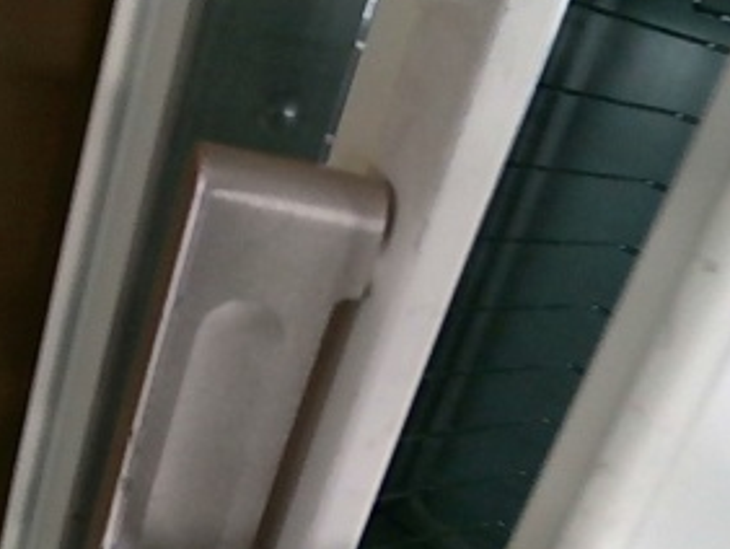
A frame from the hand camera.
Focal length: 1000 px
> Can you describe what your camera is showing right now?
I see a close-up of a metallic, pinkish-grey handle with a rounded recess, mounted on a pale frame that tilts across the view. Dark glass-like panels lie on either side of the frame, and the one on the right has a row of thin dark lines across it. The picture is a bit blurry, with a dark brown area at the left edge.
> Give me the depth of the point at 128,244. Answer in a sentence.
I'd estimate 10.6 inches.
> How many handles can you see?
One
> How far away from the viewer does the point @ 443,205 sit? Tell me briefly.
About 5.3 inches from the camera.
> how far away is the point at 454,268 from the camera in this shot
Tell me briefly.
About 5.4 inches.
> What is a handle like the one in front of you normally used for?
It is normally gripped to open, close or latch the panel it is fitted to.
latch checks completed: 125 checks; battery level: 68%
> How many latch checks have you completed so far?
125 checks
